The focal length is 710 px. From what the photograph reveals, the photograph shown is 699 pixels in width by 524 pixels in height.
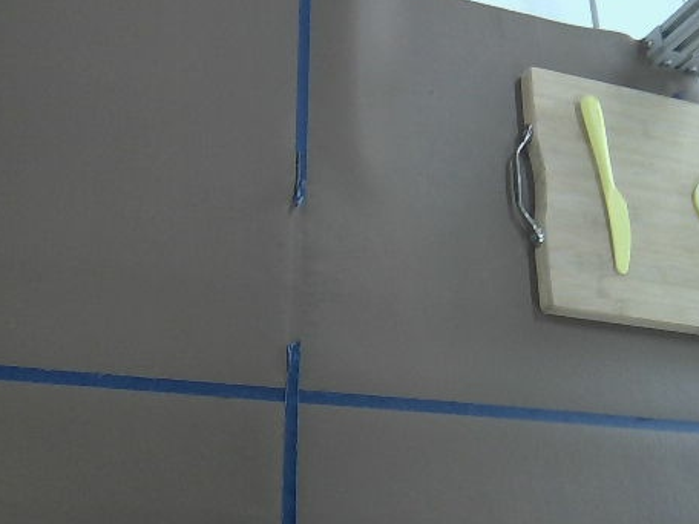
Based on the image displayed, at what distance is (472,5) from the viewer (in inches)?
27.97

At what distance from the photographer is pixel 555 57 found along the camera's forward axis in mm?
716

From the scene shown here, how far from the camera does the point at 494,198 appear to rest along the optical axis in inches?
24.94

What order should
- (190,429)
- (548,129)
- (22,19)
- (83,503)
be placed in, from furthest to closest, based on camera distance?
(548,129) > (22,19) > (190,429) > (83,503)

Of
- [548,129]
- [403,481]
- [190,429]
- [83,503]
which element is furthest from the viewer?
[548,129]

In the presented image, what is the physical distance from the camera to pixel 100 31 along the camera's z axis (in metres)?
0.566

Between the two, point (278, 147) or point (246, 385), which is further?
point (278, 147)

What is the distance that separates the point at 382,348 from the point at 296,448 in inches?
4.05

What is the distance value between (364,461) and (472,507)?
0.292 feet

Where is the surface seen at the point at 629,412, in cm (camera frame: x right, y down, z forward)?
(23.0, 12.5, 59.7)

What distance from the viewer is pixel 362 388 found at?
0.528 metres

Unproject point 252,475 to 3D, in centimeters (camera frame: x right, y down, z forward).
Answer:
(-6.6, 14.6, 47.8)

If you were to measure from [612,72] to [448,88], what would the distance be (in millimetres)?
188

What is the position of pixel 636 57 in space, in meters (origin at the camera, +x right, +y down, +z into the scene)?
(0.294, -0.209, 0.753)

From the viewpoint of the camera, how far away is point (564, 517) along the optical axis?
54.3cm

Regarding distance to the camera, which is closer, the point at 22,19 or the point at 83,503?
the point at 83,503

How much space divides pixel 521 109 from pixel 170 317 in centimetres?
38.6

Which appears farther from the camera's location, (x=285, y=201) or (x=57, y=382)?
(x=285, y=201)

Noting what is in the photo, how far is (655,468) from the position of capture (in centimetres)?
58.6

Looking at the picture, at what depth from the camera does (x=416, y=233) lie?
0.594 metres

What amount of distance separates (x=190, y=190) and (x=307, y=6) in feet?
0.712

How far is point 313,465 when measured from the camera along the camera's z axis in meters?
0.495

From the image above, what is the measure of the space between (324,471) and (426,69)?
37.4cm
